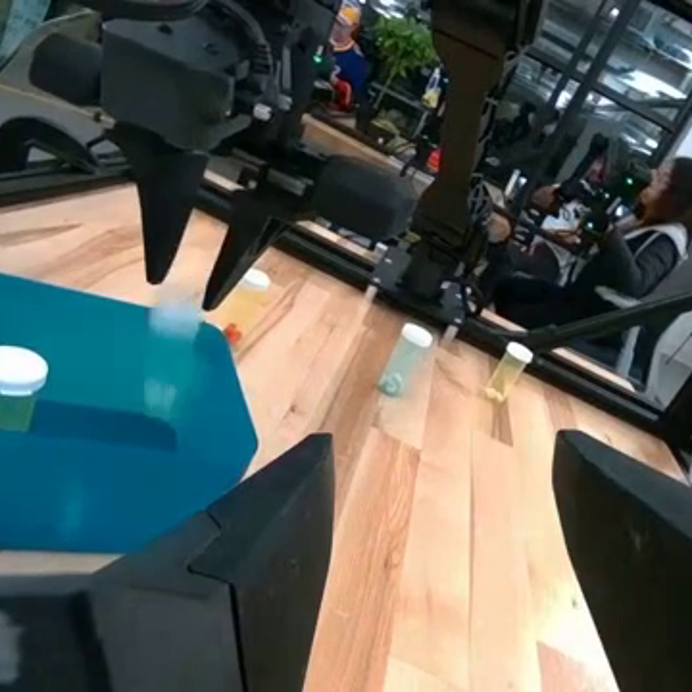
The basket seen at x=66, y=483 sideways from the fingers: how far? (in centimetres) Roughly is fine. Tell me briefly. From here, 15 centimetres to the left.
Is the pill bottles seen at x=12, y=387 less than 9 centimetres away from the gripper tips or not? True or false? false
Suppose you drive the end effector forward by 30 centimetres. Would you still come up short of the basket seen at x=66, y=483? True or false? false
Which vertical way does the arm shift, in its camera's picture, to aim straight at the basket seen at x=66, y=483? Tell me briefly. Go down to aim at the basket seen at x=66, y=483.
